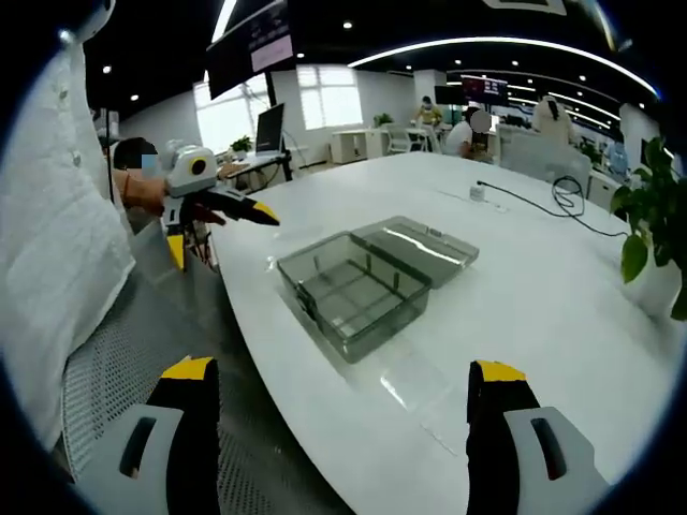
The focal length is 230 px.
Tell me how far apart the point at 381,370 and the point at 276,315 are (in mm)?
149

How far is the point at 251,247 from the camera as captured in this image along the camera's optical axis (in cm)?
44.1

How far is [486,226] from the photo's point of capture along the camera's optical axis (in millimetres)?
395

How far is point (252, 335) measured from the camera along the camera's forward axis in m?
0.25

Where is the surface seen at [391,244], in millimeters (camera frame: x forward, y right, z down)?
(332, 69, -27)

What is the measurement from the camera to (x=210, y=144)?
3674mm

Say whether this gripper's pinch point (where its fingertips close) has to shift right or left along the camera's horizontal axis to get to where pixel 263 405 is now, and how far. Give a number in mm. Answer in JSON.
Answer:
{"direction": "left", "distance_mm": 84}

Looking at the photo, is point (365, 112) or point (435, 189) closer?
point (435, 189)

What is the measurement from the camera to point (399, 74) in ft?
15.57

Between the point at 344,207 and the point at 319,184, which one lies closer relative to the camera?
the point at 344,207

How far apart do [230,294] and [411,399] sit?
0.29 meters

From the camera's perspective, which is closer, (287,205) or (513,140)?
(287,205)

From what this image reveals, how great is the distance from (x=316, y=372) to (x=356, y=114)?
20.061 feet

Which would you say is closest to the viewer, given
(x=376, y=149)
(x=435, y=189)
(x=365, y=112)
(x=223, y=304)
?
(x=223, y=304)

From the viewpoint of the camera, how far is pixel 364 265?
0.33 meters

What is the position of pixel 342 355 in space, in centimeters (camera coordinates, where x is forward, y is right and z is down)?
(21.0, -0.2, 9.2)

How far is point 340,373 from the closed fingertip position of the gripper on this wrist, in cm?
8.9

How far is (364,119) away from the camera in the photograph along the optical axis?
5.04 metres

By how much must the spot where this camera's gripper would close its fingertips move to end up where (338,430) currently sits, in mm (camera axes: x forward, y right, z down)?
(27, -9, 80)

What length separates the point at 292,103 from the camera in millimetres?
4127

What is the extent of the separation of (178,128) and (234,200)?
5.08 m

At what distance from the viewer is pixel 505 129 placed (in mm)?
1147

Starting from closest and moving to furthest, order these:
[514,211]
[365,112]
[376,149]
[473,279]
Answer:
[473,279] < [514,211] < [376,149] < [365,112]

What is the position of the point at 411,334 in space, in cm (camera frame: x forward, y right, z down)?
(22.9, 7.2, 7.8)

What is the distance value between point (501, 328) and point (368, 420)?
0.18 m

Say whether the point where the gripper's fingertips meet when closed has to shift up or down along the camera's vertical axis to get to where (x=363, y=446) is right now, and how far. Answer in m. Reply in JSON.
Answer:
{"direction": "down", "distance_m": 0.087}

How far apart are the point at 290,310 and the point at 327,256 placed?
0.10 metres
